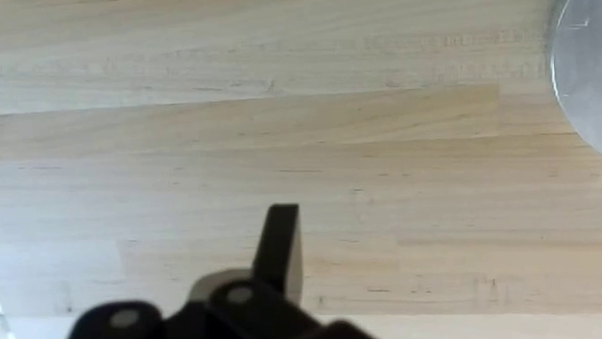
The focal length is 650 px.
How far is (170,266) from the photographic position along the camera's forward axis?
480 mm

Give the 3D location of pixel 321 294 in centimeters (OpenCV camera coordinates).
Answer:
(1.5, 8.9, 46.6)

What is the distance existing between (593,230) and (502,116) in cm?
9.8

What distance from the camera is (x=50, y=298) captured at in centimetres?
51.5

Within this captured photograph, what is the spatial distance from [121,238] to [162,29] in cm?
16.0

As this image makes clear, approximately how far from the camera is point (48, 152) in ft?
1.493

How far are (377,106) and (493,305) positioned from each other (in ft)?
0.540

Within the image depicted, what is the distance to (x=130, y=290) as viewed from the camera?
19.56 inches

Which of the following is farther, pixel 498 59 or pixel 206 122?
pixel 206 122

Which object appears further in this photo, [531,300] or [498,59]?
[531,300]

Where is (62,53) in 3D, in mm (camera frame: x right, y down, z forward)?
(-148, -73, 419)

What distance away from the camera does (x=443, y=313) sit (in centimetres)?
45.4

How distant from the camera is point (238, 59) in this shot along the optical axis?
398 millimetres

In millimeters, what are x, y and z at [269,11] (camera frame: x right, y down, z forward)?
(-18, -92, 380)

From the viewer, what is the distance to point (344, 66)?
38.7 centimetres

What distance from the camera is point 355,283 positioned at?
17.96 inches

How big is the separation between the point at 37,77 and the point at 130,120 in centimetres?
6.4

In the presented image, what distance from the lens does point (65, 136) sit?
1.465 ft

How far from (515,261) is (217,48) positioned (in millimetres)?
236

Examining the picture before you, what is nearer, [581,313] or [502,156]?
[502,156]

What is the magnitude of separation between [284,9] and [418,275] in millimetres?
199

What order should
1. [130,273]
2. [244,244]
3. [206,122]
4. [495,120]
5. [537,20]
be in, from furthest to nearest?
[130,273], [244,244], [206,122], [495,120], [537,20]

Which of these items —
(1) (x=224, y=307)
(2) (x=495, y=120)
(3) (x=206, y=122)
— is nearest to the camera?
(1) (x=224, y=307)
